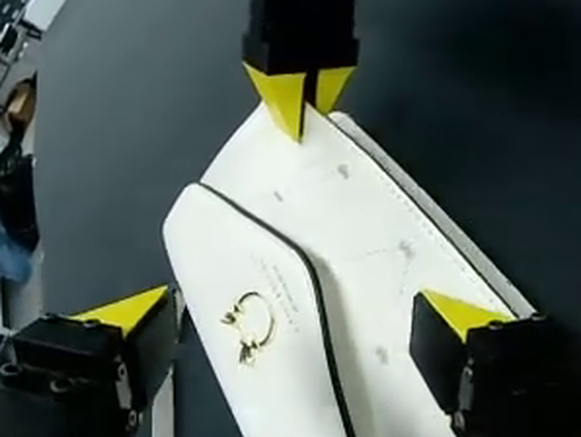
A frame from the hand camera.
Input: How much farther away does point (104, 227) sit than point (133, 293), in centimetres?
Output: 6.9 cm.
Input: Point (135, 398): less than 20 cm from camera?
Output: Yes.
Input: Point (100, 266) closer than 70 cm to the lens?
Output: Yes.
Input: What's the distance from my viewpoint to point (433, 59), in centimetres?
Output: 22.2 cm.
